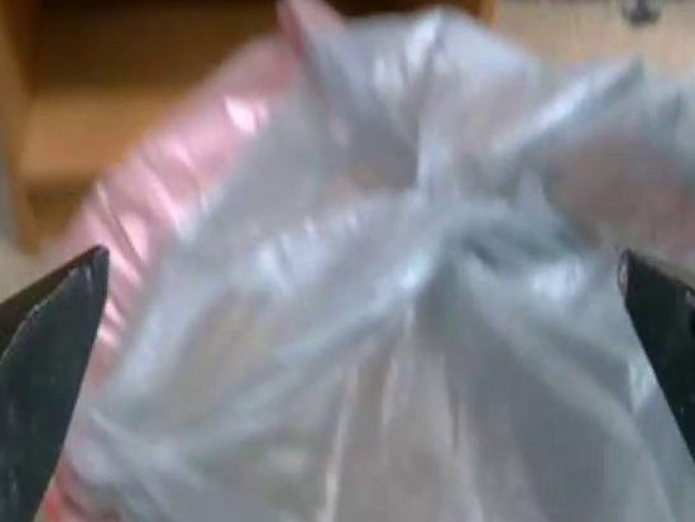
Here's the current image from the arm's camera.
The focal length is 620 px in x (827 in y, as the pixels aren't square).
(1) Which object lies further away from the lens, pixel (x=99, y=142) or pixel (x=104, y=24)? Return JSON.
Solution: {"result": "pixel (x=104, y=24)"}
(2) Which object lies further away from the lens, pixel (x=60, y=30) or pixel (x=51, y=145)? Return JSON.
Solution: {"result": "pixel (x=60, y=30)"}
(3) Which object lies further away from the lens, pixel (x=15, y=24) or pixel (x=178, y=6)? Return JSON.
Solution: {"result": "pixel (x=178, y=6)"}
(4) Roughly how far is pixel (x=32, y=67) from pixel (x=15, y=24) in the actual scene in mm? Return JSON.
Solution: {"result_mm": 46}
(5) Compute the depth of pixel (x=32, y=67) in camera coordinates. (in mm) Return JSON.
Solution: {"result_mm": 531}
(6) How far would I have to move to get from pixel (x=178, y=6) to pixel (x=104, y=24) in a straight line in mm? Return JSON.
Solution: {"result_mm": 78}
